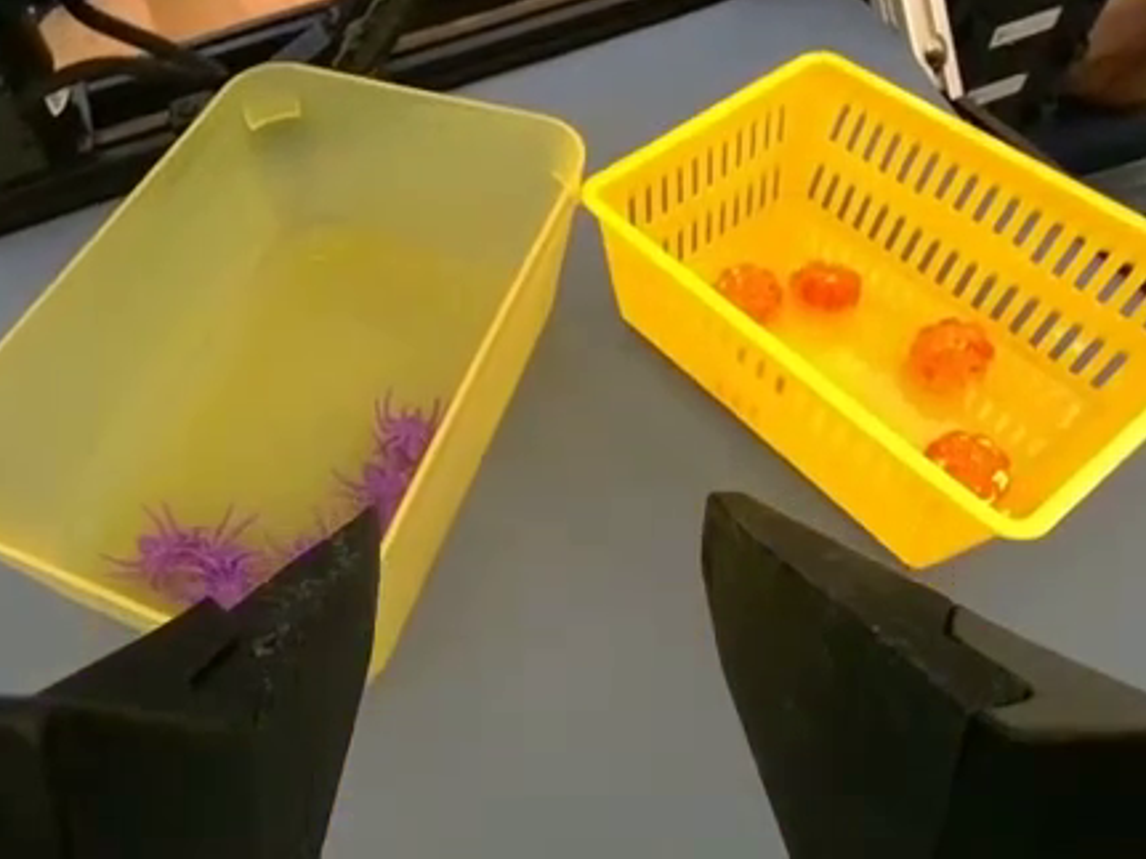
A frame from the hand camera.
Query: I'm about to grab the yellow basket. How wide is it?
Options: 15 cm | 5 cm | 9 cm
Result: 15 cm
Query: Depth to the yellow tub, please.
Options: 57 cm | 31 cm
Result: 31 cm
